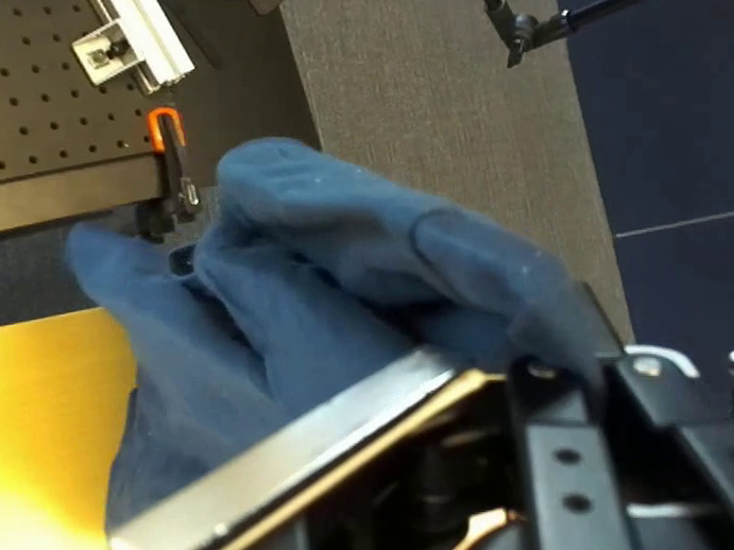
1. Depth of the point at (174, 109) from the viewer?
0.734 metres
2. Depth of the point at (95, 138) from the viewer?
0.690 metres
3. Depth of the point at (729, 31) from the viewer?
1.776 metres
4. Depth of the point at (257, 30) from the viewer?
0.795 metres
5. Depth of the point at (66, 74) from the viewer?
0.681 metres
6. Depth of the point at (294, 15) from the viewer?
1.728 metres
